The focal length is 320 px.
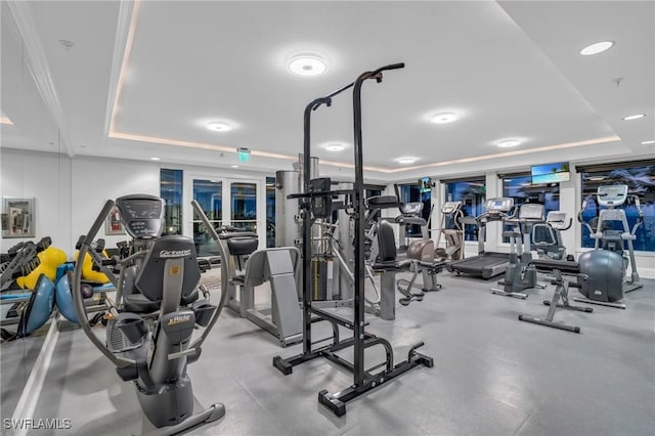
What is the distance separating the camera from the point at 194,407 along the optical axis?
2061mm

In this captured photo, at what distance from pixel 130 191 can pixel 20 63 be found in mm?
5162

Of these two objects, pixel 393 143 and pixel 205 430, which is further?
pixel 393 143

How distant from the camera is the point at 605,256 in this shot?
4.43 meters

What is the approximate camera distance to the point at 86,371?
2531mm

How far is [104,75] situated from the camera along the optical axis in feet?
9.16

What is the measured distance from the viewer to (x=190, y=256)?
6.12 feet

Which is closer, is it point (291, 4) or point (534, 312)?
point (291, 4)

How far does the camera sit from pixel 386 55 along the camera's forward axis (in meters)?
2.83

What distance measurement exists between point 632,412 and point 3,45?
4.34m

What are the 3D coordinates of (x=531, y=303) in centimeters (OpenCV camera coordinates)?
(283, 119, 441)

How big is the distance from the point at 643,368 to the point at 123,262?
3.91m

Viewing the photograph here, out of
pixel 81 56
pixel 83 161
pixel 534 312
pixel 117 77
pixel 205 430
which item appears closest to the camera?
pixel 205 430

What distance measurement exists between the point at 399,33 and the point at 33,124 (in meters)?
3.16

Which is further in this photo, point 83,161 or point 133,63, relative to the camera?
point 83,161

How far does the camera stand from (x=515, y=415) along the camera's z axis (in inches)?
77.2

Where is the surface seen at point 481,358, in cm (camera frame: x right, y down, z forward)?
(132, 120, 272)

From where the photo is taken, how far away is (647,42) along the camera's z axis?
7.32 feet

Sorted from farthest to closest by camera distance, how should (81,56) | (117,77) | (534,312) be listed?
(534,312), (117,77), (81,56)

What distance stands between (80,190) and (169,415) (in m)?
6.21

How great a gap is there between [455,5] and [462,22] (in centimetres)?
22

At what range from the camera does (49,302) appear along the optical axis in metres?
3.11

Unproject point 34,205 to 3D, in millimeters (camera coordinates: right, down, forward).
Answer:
(-2195, -96, 2381)
